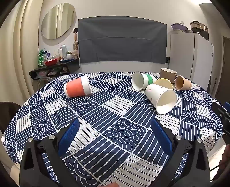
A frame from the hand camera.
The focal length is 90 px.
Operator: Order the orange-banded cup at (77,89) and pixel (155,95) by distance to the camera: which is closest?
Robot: pixel (155,95)
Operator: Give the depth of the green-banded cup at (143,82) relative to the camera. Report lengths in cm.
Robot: about 30.8 cm
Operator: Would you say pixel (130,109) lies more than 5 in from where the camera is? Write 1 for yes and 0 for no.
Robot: 1
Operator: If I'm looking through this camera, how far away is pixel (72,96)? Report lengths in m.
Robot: about 0.287 m
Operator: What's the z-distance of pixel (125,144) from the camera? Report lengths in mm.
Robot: about 151 mm
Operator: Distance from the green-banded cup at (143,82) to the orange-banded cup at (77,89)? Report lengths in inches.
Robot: about 9.1 in
